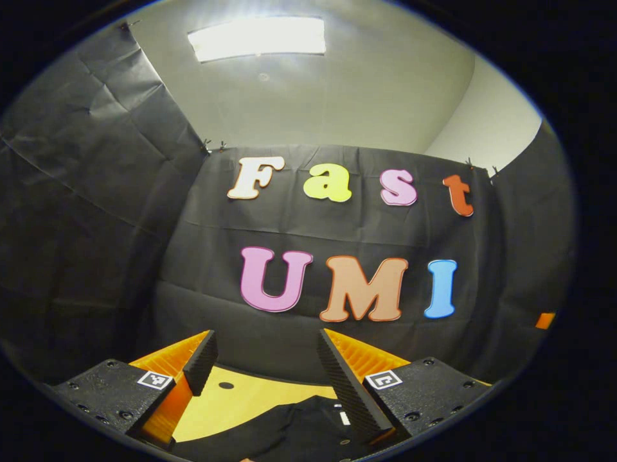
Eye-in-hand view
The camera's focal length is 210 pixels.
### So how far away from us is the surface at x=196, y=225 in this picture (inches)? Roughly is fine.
36 in, roughly.

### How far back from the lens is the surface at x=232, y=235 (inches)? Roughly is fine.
Its depth is about 35 in.

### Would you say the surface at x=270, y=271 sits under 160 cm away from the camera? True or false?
true

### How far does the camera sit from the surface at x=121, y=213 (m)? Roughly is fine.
Depth: 0.54 m.

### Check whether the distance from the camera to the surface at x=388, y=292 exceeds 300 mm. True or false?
true

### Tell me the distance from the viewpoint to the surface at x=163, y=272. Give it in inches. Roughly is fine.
Estimated at 32 in.

